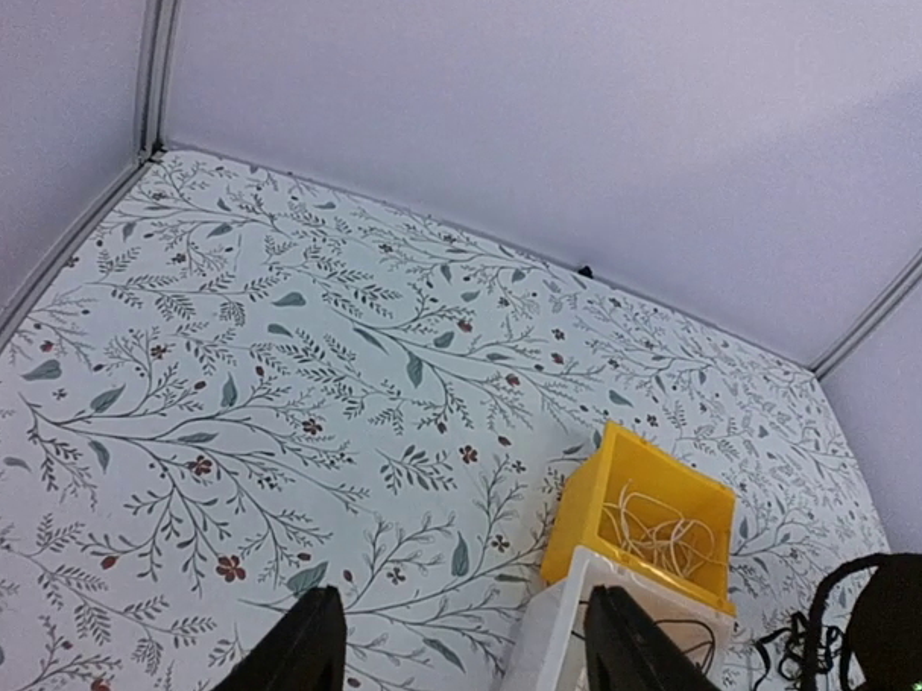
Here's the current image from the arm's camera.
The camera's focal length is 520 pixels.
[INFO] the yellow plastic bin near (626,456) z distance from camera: 392mm
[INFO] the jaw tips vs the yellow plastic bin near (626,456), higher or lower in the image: lower
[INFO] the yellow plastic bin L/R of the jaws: right
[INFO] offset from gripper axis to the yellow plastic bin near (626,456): 127mm to the right, then 158mm down
